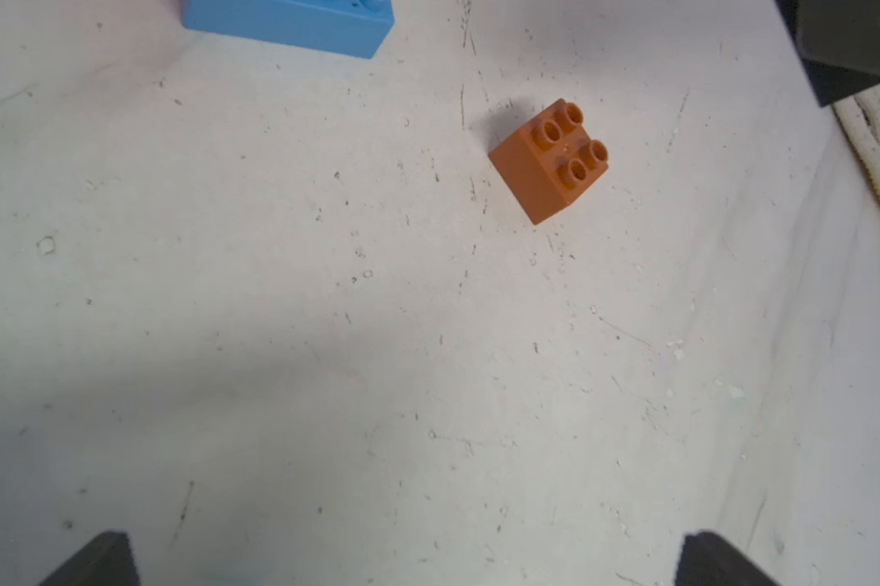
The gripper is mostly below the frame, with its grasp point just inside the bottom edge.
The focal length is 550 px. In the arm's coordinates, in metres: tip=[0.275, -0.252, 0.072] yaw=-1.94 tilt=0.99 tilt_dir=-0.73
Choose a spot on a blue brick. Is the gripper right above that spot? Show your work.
Blue brick: at (320, 2)
Spot straight below the gripper: (310, 552)
Offset right in the image ~ -0.017 m
Offset up in the image ~ 0.141 m
Image right, in the arm's axes = (cos(yaw), sin(yaw)) = (cos(-1.94), sin(-1.94)) = (-0.361, -0.933)
Image up, in the arm's axes = (-sin(yaw), cos(yaw)) = (0.933, -0.361)
Move = offset right * image right + offset up * image up = -0.017 * (-0.361, -0.933) + 0.141 * (0.933, -0.361) = (0.138, -0.035) m
Target = tip + move = (0.275, -0.252) + (0.138, -0.035) = (0.413, -0.287) m
Length of the move = sqrt(0.138**2 + (-0.035)**2) = 0.142 m
Lined up (within 0.02 m)? 0.142 >= 0.02, so no
